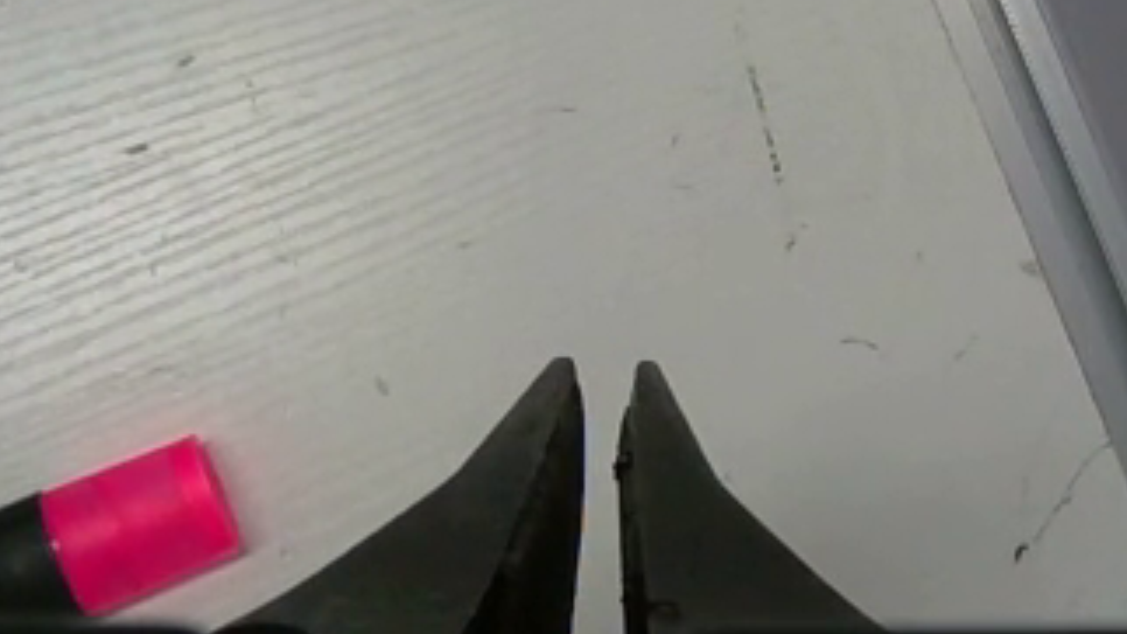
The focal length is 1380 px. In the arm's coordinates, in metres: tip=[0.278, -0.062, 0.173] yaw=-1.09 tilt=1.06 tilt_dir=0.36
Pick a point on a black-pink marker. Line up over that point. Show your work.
Black-pink marker: at (103, 541)
Going straight down, the gripper lands at: (480, 427)
Error right in the picture ≈ -0.076 m
Error up in the picture ≈ -0.024 m
Picture right, in the arm's axes = (cos(yaw), sin(yaw)) = (cos(-1.09), sin(-1.09)) = (0.462, -0.887)
Picture up, in the arm's axes = (-sin(yaw), cos(yaw)) = (0.887, 0.462)
Move = error right × picture right + error up × picture up = -0.076 × (0.462, -0.887) + (-0.024) × (0.887, 0.462) = (-0.056, 0.056) m
New position = tip + move = (0.278, -0.062) + (-0.056, 0.056) = (0.222, -0.006) m
Distance to move = √((-0.056)² + 0.056²) = 0.079 m
Lined up already (within 0.02 m)? 0.079 ≥ 0.02, so no
